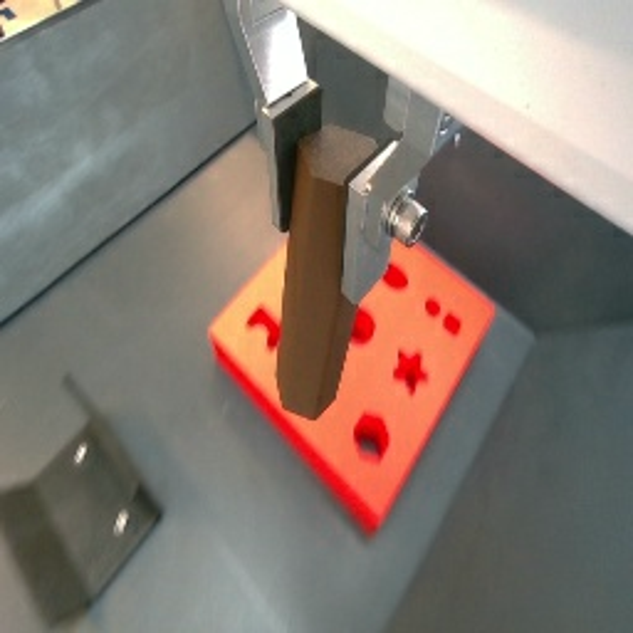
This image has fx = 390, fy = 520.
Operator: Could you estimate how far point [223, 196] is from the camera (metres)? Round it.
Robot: 0.58
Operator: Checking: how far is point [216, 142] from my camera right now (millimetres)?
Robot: 612
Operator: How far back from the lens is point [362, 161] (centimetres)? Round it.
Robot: 13
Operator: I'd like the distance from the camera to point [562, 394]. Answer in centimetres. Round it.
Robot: 40
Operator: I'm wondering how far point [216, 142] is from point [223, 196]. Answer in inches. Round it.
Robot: 3
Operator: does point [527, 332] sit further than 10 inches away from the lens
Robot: yes
